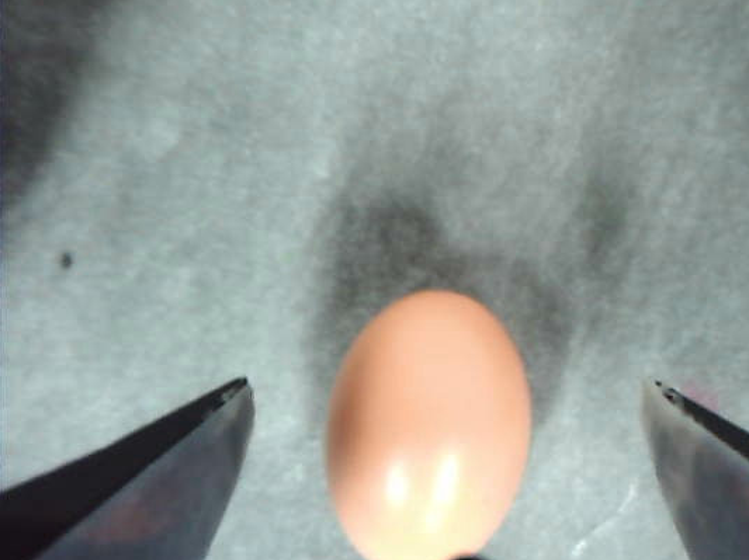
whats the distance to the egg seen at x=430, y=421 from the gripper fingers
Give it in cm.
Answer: Estimated at 1.3 centimetres.
